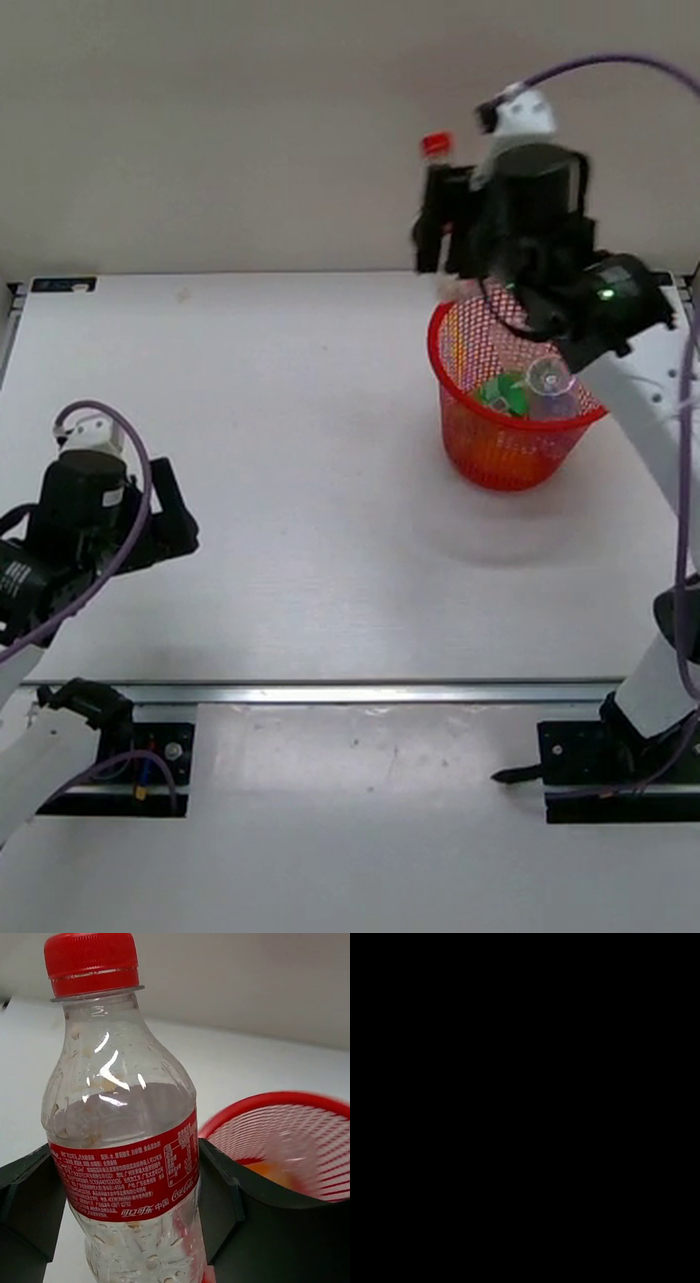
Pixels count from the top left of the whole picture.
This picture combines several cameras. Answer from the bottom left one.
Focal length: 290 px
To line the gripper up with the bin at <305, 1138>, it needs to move 22 cm right.
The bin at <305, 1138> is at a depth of 37 cm.
